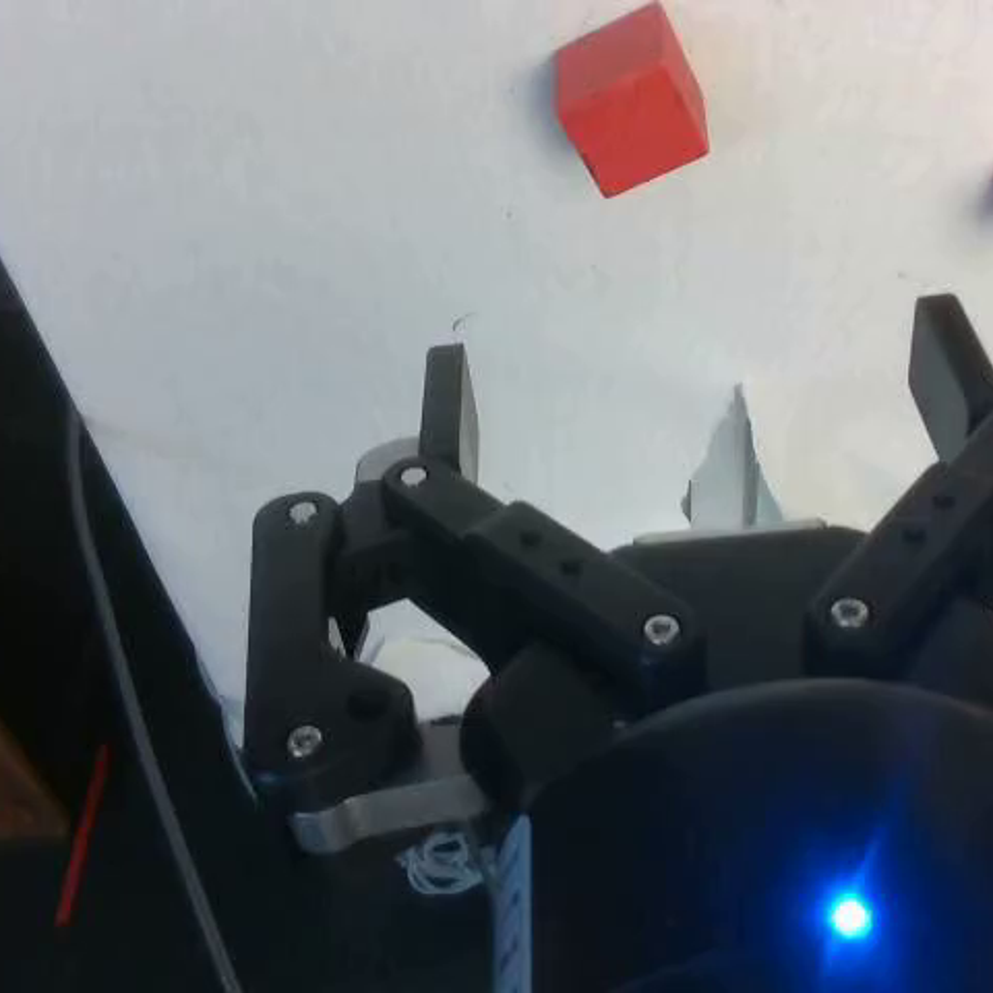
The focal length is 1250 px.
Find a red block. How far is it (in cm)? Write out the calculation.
Position in the image: (627, 92)
Edges: (564, 130), (691, 73)
Size in pixels = √((691 − 564)² + (130 − 73)²) = 139 px
True size ≈ 5.7 cm
Distance = focal length × true size ÷ size in pixels = 1250 × 5.7 ÷ 139 = 51.3 cm
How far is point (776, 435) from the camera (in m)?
0.717
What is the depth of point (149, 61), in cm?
55.7
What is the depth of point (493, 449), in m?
0.730
